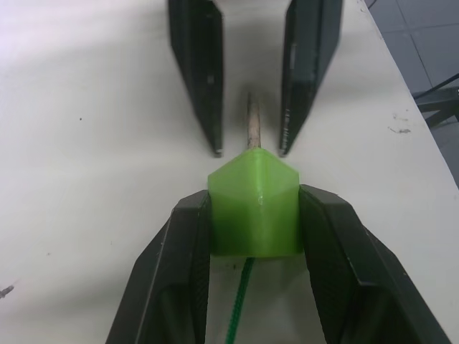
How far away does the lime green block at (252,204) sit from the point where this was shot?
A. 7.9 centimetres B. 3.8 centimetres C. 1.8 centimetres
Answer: A
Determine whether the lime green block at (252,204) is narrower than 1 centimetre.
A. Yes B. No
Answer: B
